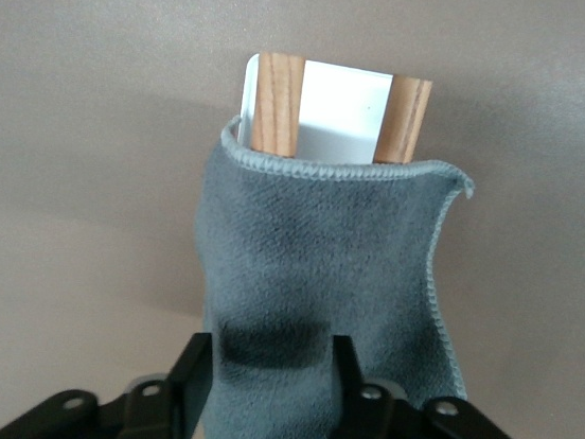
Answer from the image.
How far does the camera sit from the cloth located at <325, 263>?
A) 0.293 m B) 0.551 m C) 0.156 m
C
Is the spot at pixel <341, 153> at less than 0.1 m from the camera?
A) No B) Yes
A
